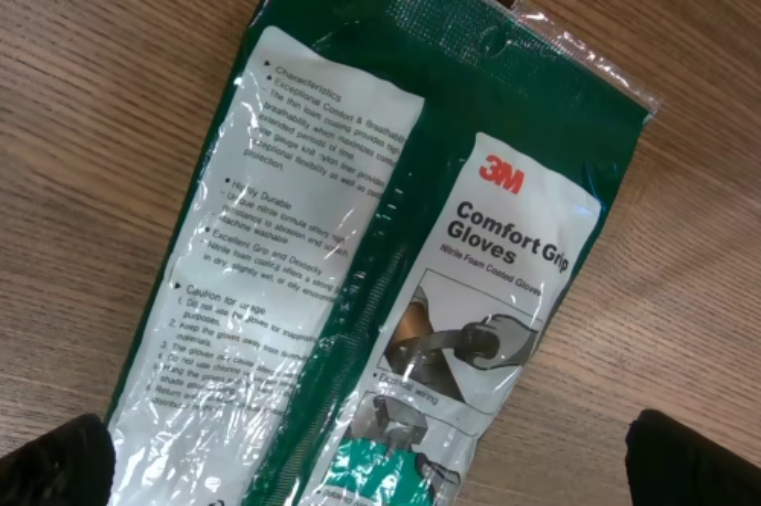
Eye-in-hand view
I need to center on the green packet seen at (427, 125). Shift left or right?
Right

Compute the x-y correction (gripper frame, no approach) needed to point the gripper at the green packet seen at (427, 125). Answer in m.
0.018 m right, 0.044 m up

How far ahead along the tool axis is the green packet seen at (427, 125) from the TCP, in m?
0.085 m

